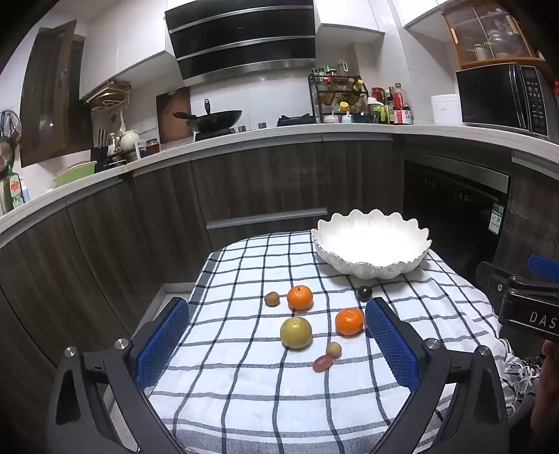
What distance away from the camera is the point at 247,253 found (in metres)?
0.576

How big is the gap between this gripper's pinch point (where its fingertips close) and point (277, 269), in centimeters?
36.5

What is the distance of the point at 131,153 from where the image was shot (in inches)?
45.27

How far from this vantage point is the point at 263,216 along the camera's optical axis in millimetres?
1001

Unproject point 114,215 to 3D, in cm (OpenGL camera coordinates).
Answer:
(-74.9, 10.5, -78.0)

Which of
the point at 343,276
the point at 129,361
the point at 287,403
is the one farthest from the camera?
the point at 343,276

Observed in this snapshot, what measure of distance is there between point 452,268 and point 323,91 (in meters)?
1.147

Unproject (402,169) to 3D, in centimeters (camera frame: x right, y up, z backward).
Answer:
(60.6, 33.1, -87.0)

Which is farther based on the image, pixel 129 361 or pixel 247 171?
pixel 247 171

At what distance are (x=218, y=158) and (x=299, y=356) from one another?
84.3 centimetres

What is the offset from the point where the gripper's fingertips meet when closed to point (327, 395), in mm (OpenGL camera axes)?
(64, -161, -78)

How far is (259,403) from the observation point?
0.210 m

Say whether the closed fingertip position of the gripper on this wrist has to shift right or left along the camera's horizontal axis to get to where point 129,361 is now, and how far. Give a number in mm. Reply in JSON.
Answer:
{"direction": "left", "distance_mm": 52}

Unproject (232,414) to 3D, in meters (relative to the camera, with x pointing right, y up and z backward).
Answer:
(-0.055, -0.219, -0.195)

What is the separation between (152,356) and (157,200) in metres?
1.059

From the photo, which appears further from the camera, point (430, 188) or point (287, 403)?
point (430, 188)

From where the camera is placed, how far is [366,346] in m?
0.268

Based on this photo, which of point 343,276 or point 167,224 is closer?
point 343,276

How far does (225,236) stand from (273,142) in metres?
0.502

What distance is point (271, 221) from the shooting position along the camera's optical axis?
1.007 m

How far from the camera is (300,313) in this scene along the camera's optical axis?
360 millimetres

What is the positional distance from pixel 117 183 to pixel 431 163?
1.377 metres

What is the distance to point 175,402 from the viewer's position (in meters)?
0.206

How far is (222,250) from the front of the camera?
60.1cm

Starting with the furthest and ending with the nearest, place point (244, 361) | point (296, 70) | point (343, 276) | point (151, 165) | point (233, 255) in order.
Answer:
point (296, 70) > point (151, 165) > point (233, 255) > point (343, 276) > point (244, 361)

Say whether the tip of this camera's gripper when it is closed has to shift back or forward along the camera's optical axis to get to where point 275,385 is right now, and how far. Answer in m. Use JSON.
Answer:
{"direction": "forward", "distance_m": 0.103}

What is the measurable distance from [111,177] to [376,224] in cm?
107.9
